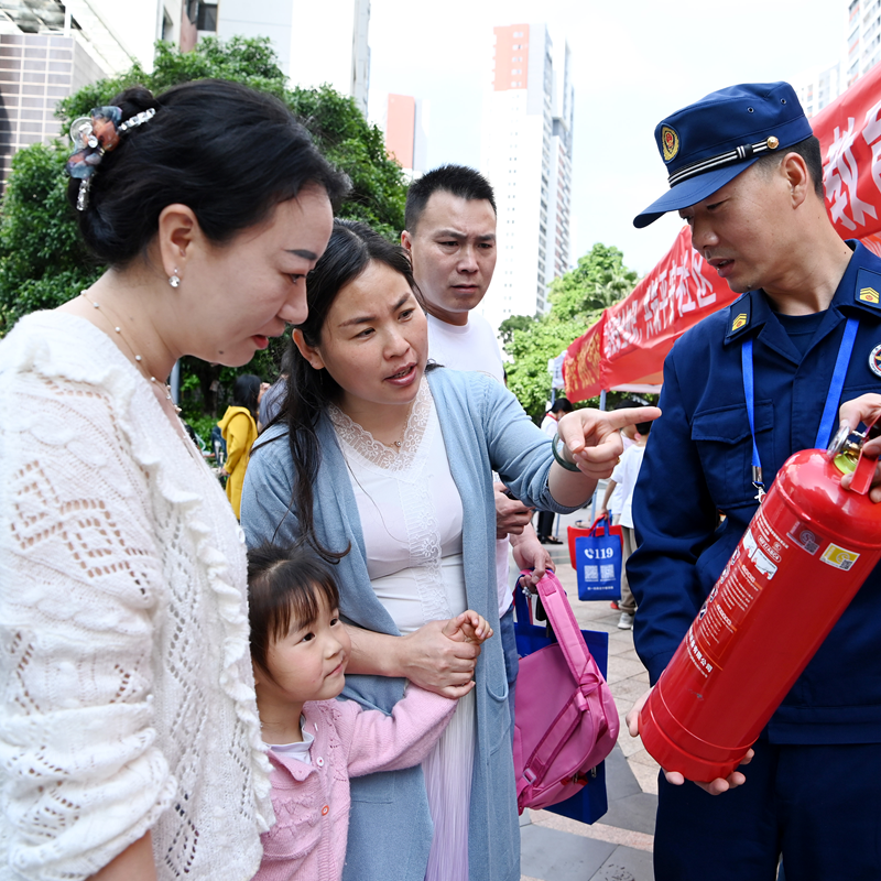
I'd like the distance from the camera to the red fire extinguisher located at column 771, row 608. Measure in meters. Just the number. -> 0.900
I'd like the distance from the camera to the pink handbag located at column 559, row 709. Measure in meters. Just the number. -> 1.394
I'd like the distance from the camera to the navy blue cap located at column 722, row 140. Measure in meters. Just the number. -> 1.137
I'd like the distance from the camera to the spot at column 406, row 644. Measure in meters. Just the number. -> 1.136
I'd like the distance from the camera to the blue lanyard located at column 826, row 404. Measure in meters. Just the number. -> 1.084
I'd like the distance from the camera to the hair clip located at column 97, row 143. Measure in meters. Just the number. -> 0.811
